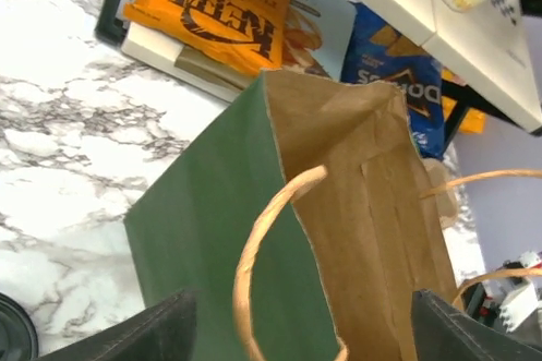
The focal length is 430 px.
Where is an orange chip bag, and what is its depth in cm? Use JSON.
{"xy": [230, 19], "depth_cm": 46.0}
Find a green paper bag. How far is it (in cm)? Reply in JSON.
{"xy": [347, 251], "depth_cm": 32.7}
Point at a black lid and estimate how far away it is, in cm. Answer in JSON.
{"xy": [3, 332], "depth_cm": 31.3}
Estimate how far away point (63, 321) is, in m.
0.360
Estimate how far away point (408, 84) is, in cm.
65.3
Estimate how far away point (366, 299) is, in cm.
31.6
